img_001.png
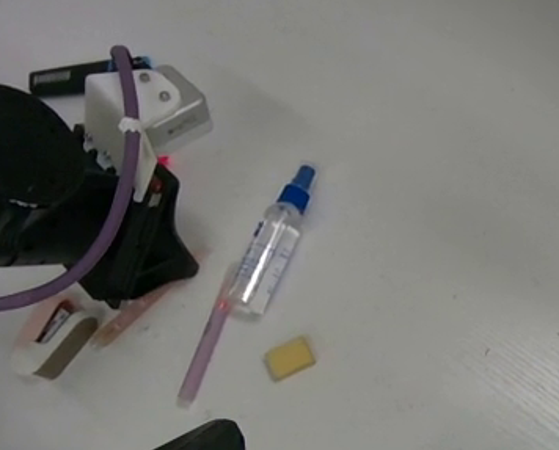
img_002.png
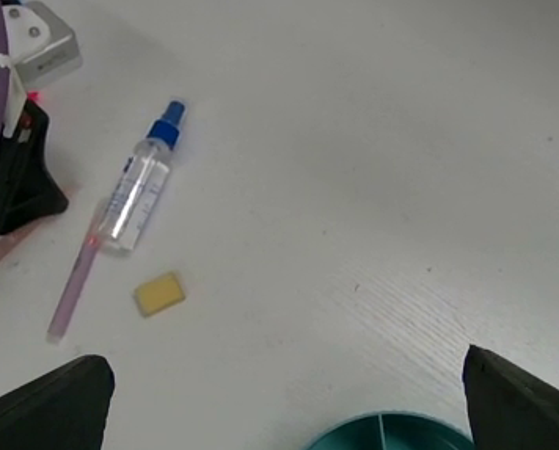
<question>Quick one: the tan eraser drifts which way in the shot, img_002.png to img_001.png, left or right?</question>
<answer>Right.</answer>
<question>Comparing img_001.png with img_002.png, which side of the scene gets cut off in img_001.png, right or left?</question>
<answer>Right.</answer>
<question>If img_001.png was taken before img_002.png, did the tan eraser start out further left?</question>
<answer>No.</answer>
